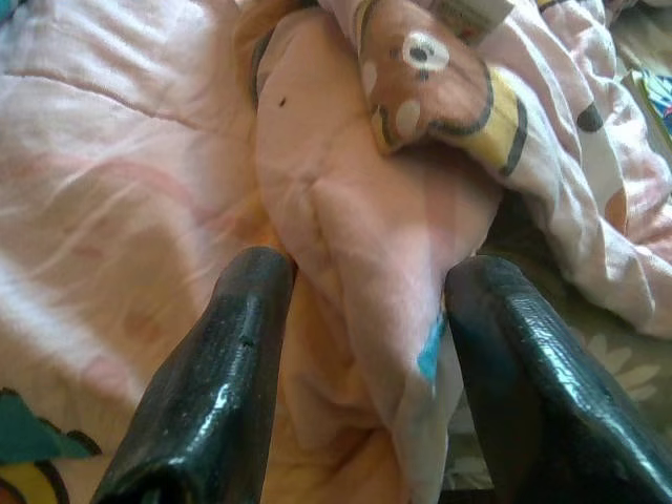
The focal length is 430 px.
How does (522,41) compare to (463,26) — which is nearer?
(463,26)

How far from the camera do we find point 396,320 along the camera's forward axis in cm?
9.0

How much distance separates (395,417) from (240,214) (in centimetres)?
9.9

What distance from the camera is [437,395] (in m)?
0.09

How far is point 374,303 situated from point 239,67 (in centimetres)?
16.2

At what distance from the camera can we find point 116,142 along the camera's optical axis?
0.568ft

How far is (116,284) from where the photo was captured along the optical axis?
0.15m

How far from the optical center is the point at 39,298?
15.1 centimetres

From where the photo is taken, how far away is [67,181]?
0.16 m

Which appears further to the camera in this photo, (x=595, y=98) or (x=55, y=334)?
(x=595, y=98)

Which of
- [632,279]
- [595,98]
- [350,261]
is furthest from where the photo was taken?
[595,98]

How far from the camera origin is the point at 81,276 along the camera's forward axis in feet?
0.51

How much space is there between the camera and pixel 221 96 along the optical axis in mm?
199

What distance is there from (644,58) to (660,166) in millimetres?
150

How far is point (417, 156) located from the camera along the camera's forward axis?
0.11 m

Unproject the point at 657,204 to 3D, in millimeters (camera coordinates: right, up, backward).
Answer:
(150, 22, -195)

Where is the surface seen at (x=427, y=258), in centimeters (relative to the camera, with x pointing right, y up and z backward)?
(2.1, -0.2, -9.9)

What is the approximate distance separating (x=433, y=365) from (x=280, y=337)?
0.04m

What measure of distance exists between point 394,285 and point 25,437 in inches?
6.16

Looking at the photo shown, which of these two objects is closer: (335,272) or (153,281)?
(335,272)

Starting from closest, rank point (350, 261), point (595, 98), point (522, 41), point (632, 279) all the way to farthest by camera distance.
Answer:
point (350, 261) → point (522, 41) → point (632, 279) → point (595, 98)

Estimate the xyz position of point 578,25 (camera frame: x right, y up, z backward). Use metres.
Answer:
(0.133, 0.125, -0.230)

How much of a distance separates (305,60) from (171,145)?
0.07 meters
